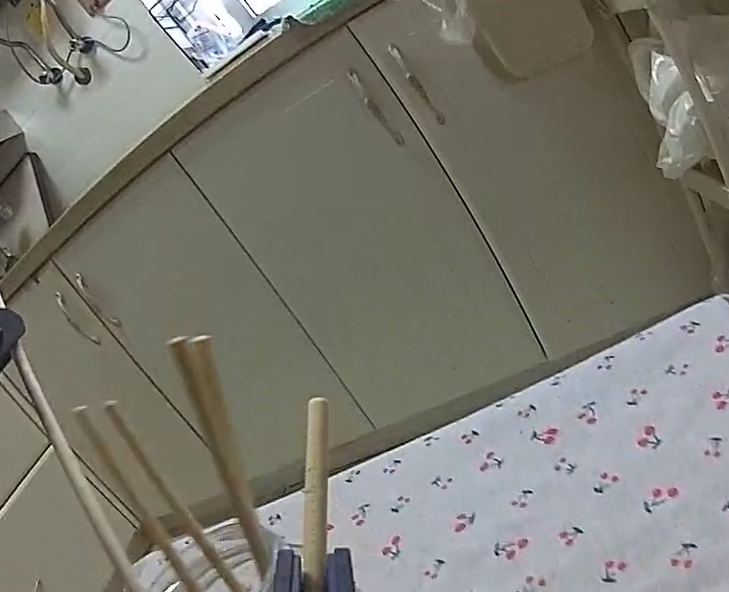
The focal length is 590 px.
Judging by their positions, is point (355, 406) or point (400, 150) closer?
point (400, 150)

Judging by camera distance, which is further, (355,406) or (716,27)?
(355,406)

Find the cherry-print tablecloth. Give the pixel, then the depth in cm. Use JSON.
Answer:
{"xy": [695, 552], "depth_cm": 20.4}

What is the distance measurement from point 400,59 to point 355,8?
0.347 ft

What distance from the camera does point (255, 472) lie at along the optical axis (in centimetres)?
127.7

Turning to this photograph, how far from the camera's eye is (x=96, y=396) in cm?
124.2

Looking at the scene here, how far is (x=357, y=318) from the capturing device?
1.072 m

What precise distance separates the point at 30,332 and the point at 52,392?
169 mm

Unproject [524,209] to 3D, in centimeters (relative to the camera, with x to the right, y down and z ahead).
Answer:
(25.8, -14.7, 93.1)

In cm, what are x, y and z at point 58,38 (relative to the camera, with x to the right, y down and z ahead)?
(-82.3, -77.8, 140.5)

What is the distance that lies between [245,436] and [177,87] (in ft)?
3.071

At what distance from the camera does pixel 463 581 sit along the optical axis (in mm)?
268

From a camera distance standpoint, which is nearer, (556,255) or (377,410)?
(556,255)

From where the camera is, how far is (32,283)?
3.710 ft

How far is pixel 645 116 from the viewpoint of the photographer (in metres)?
0.806

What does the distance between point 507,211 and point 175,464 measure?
0.935 metres

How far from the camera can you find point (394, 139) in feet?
3.019

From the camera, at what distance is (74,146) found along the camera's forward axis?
1.554m
